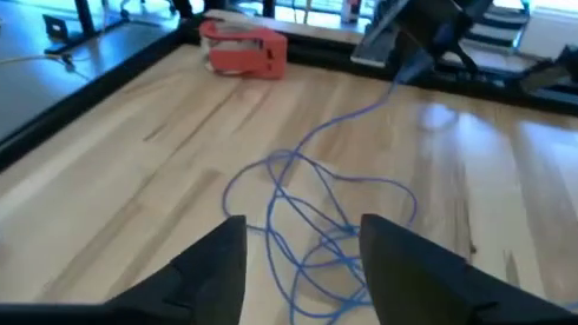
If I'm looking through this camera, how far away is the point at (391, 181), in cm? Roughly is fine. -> roughly 39 cm
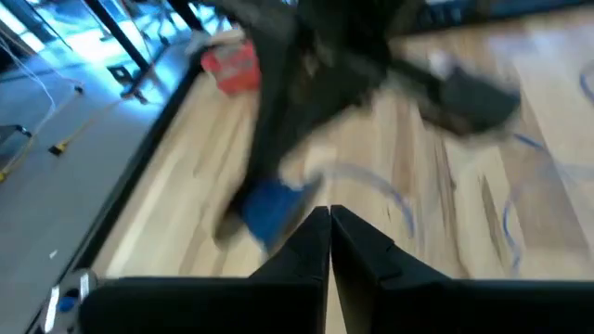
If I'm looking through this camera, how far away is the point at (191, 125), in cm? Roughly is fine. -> roughly 52 cm
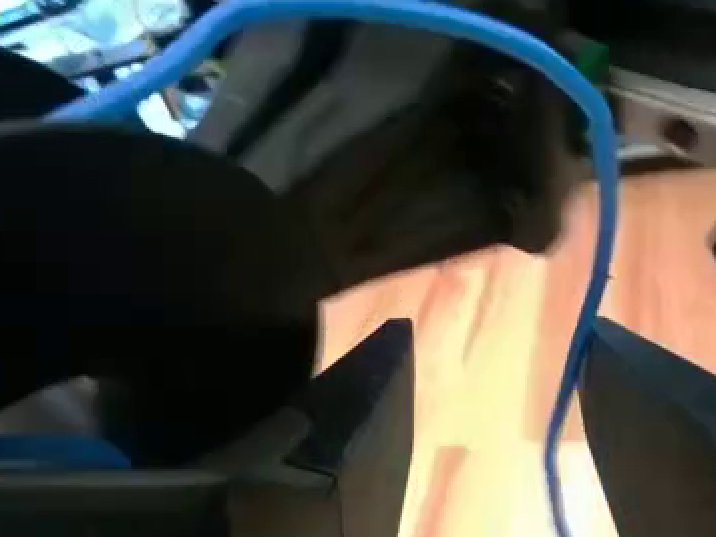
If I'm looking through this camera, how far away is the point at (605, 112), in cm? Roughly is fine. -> roughly 10 cm
